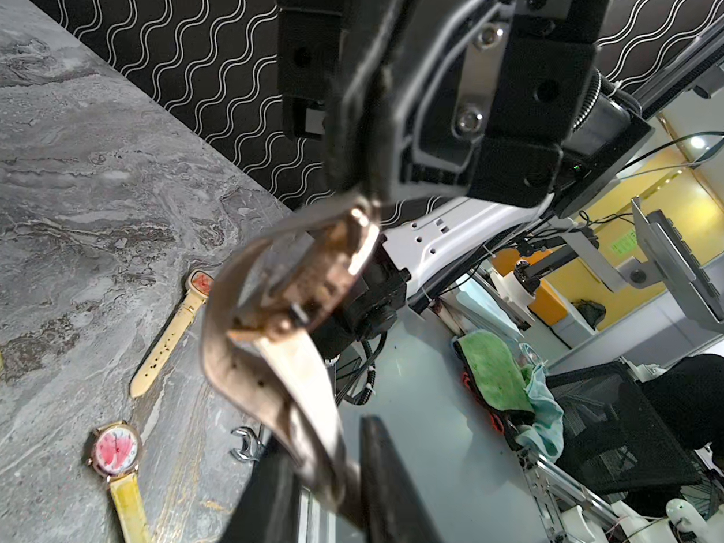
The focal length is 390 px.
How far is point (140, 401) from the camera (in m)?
0.304
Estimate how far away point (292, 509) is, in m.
0.077
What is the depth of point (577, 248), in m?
0.733
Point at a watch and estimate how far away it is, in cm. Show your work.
Location: (179, 321)
Edges: (137, 397), (205, 273)
Size in pixels = √((205 − 137)² + (397 − 273)²) = 141 px
Physical size ≈ 14.1 cm
Distance = focal length × physical size ÷ size in pixels = 390 × 14.1 ÷ 141 = 39.0 cm
